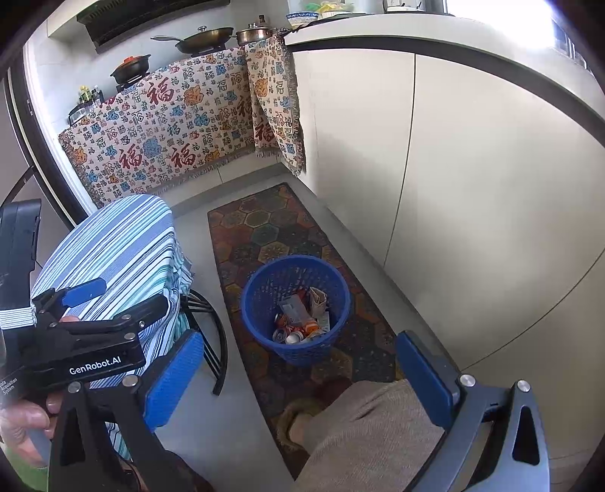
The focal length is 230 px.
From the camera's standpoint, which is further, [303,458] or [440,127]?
[303,458]

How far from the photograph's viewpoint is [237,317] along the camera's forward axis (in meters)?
0.766

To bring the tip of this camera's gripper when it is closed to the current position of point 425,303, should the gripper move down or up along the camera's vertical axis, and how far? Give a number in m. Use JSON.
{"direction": "down", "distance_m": 0.078}

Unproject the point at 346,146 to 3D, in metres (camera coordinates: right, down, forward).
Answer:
(0.138, -0.331, 0.604)

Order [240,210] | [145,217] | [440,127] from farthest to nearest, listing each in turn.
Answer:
1. [240,210]
2. [145,217]
3. [440,127]

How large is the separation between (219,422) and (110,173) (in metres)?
1.122

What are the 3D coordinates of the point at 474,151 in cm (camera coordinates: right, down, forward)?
(29.1, -18.1, 27.2)

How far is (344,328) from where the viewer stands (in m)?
0.705

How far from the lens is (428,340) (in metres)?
0.633

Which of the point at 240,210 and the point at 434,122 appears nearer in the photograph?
the point at 434,122

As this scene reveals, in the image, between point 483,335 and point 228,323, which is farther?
point 228,323

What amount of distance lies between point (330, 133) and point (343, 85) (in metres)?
0.186

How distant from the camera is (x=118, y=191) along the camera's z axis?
0.844 meters

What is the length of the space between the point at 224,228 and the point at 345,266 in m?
0.588

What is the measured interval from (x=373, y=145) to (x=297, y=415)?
68.9 cm

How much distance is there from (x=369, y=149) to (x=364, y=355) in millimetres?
579

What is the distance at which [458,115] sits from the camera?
10.33 inches

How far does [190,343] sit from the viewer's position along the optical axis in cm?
9.1

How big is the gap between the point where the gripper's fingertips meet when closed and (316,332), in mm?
541

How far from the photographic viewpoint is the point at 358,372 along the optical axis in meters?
0.612

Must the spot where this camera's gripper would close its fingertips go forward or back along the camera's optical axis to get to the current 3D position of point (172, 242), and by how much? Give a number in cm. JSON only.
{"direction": "forward", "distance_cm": 24.6}

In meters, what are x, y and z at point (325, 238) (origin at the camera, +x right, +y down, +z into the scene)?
(0.110, -0.096, 0.950)

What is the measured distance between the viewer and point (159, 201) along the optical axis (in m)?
0.485

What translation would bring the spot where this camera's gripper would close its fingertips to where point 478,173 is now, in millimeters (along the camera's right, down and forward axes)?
(301, -185, 154)

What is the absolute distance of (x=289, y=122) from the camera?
0.775m

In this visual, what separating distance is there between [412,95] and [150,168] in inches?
42.37

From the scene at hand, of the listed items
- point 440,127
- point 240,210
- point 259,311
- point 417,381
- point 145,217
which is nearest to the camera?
point 417,381
